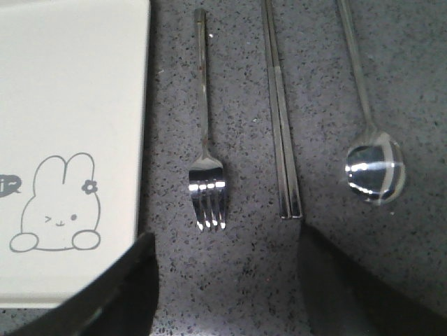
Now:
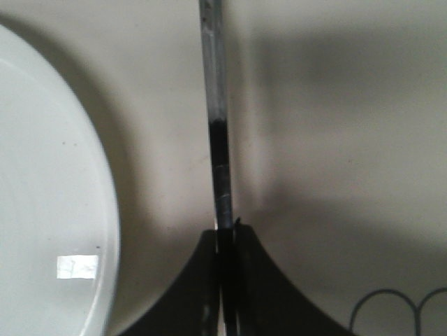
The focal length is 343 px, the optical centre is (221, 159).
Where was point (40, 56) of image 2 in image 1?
out of view
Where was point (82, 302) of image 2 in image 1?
out of view
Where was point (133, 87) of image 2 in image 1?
out of view
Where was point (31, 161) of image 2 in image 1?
out of view
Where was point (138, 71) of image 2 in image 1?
out of view
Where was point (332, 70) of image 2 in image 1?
[49, 63]
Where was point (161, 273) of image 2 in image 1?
out of view
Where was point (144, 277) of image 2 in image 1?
out of view
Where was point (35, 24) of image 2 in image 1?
out of view
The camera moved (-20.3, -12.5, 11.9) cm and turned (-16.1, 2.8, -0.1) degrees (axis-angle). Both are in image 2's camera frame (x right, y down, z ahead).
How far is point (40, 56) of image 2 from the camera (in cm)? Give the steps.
Match in image 1: out of view, so can't triangulate
Depth ≈ 13.3 cm
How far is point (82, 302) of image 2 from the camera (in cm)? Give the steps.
Match in image 1: out of view, so can't triangulate
Depth ≈ 13.4 cm
